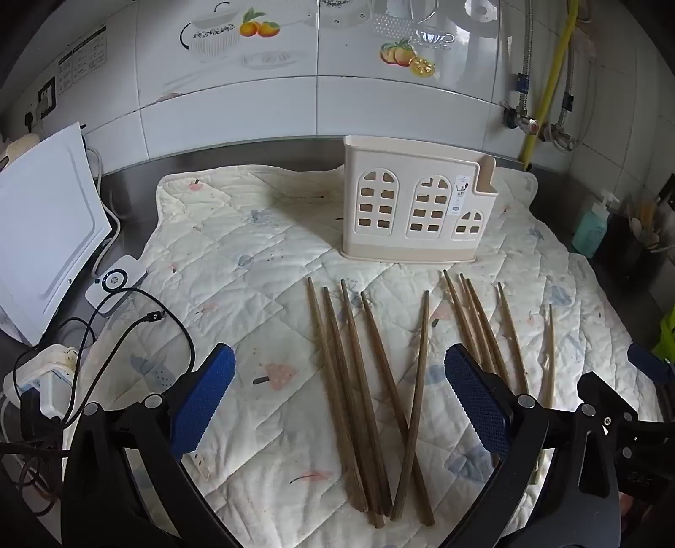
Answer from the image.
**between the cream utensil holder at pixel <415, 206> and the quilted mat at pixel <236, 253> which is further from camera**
the quilted mat

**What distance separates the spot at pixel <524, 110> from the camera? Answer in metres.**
0.33 m

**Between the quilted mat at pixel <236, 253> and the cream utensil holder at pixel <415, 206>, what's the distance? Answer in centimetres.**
23 cm

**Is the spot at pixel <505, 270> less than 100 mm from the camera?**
nope

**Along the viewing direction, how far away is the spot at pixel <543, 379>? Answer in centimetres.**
19 cm

